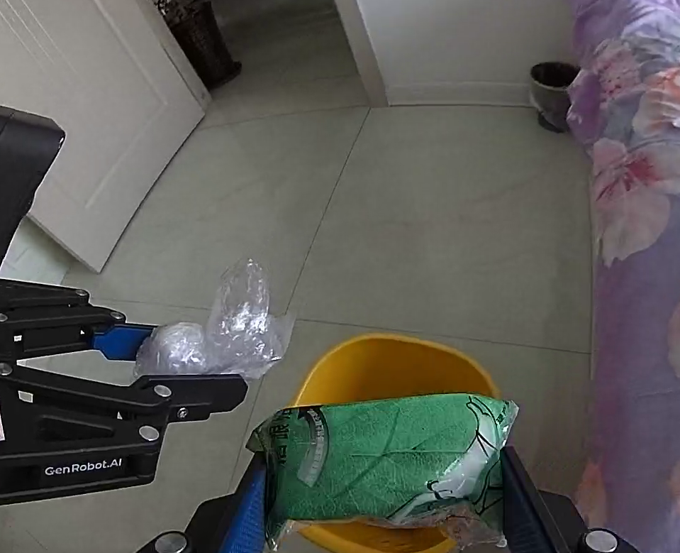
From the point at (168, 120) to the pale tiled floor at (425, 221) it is one hundred fourteen centimetres.
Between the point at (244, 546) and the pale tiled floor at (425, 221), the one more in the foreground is the point at (244, 546).
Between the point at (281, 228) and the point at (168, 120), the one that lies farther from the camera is the point at (168, 120).
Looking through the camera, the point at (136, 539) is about seventy-eight centimetres away.
